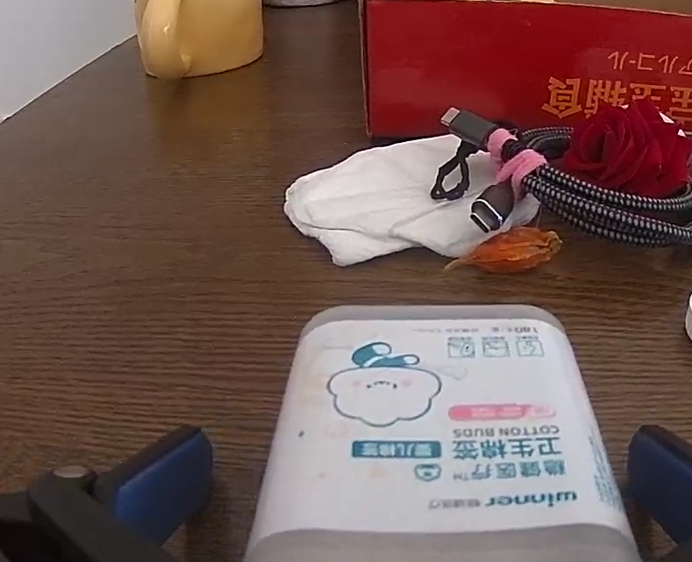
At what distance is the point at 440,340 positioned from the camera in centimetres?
13.1

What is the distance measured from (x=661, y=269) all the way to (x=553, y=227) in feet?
0.151

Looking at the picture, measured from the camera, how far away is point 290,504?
0.323 ft

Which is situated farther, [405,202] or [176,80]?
[176,80]

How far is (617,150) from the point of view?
22.5 cm

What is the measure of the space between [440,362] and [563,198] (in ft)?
0.371

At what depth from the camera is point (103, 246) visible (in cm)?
25.7

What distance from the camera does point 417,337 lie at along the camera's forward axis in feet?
0.435

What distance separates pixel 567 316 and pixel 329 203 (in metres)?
0.100

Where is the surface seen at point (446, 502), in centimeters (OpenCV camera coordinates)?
(1.5, 3.4, 9.5)

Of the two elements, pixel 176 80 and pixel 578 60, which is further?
pixel 176 80

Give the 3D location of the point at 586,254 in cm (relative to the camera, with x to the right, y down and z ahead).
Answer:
(8.8, -1.0, 23.1)

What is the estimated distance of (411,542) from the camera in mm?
90

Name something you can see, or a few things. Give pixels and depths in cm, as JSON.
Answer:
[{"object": "yellow mug", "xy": [202, 15], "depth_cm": 42.0}]

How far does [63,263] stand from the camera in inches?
9.82

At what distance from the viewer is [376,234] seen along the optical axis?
0.233 metres

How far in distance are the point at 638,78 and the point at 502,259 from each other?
0.147m

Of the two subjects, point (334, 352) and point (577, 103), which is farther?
point (577, 103)
